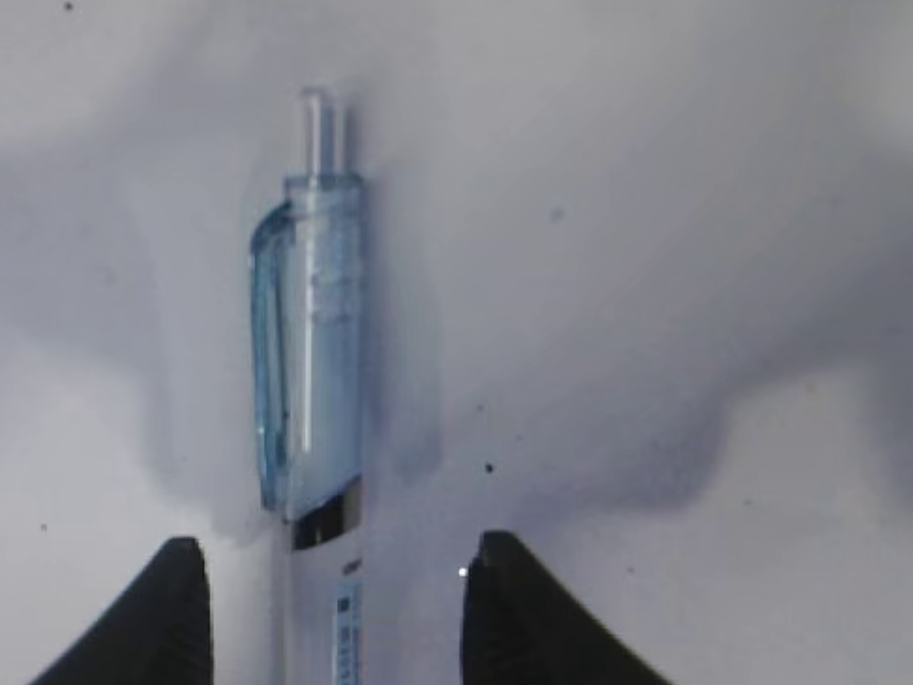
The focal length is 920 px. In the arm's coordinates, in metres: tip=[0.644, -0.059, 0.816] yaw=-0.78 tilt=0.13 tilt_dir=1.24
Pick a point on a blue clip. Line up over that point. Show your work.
Blue clip: at (267, 366)
Going straight down, the gripper lands at: (335, 529)
Gap right in the picture ≈ -0.010 m
Gap up in the picture ≈ 0.023 m
Picture right, in the arm's axes = (cos(yaw), sin(yaw)) = (cos(-0.78), sin(-0.78)) = (0.711, -0.703)
Picture up, in the arm's axes = (-sin(yaw), cos(yaw)) = (0.703, 0.711)
Move = gap right × picture right + gap up × picture up = -0.010 × (0.711, -0.703) + 0.023 × (0.703, 0.711) = (0.009, 0.023) m
New position = tip + move = (0.644, -0.059) + (0.009, 0.023) = (0.653, -0.036) m
Distance to move = √(0.009² + 0.023²) = 0.025 m
Lined up before moving (within 0.02 m)? 0.025 ≥ 0.02, so no
